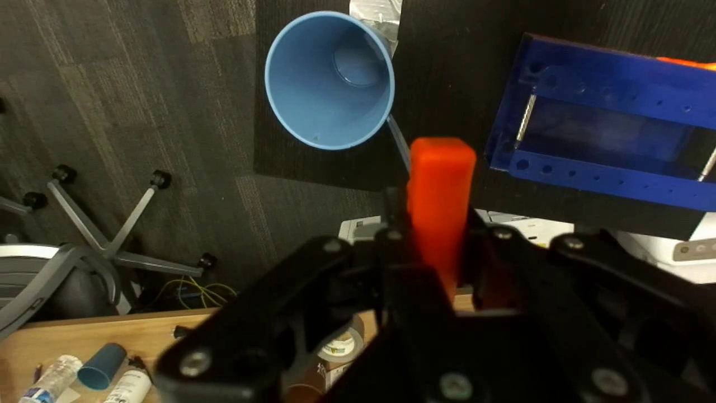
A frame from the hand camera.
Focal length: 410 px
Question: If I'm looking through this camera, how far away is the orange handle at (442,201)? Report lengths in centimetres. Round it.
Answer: 14cm

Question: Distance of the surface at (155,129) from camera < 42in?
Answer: no

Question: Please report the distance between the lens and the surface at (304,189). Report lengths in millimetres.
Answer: 1582mm

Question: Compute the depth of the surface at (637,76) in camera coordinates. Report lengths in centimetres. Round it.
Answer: 35cm

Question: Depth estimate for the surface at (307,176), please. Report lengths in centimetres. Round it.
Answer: 46cm

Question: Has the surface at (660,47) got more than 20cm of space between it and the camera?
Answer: yes

